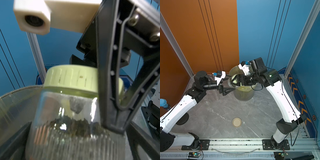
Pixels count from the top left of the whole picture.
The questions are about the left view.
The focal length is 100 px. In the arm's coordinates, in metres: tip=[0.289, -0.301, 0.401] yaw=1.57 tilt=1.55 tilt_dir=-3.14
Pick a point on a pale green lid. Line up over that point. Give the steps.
Pale green lid: at (72, 78)
Where the gripper would land: (81, 126)
Offset right in the picture ≈ -0.001 m
Offset up in the picture ≈ -0.003 m
Picture right, in the arm's axes = (cos(yaw), sin(yaw)) = (cos(1.57), sin(1.57)) = (0.001, 1.000)
Picture up, in the arm's axes = (-sin(yaw), cos(yaw)) = (-1.000, 0.001)
Move = offset right × picture right + offset up × picture up = -0.001 × (0.001, 1.000) + (-0.003) × (-1.000, 0.001) = (0.003, -0.001) m
New position = tip + move = (0.289, -0.301) + (0.003, -0.001) = (0.292, -0.302) m
Distance to move = √(0.003² + (-0.001)²) = 0.003 m
Already lined up (within 0.02 m)? 0.003 < 0.02, so yes
